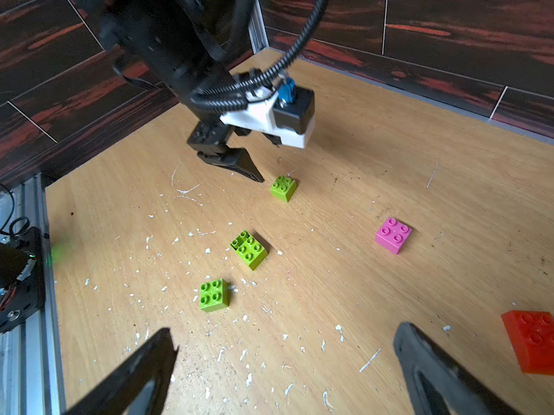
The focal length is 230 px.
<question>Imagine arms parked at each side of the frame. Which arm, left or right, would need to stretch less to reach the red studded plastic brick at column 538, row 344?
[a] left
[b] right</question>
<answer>b</answer>
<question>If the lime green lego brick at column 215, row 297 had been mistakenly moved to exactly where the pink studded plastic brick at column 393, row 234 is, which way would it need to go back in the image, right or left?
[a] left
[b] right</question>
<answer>a</answer>
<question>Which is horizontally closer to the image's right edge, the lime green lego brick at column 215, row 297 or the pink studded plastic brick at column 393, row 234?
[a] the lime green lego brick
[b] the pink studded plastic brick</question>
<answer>b</answer>
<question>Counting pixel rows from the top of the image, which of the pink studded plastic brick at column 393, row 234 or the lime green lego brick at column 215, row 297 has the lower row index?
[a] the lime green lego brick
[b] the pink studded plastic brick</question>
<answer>b</answer>
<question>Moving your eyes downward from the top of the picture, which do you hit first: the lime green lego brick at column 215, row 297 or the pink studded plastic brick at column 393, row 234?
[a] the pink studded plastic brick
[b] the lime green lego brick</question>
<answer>a</answer>
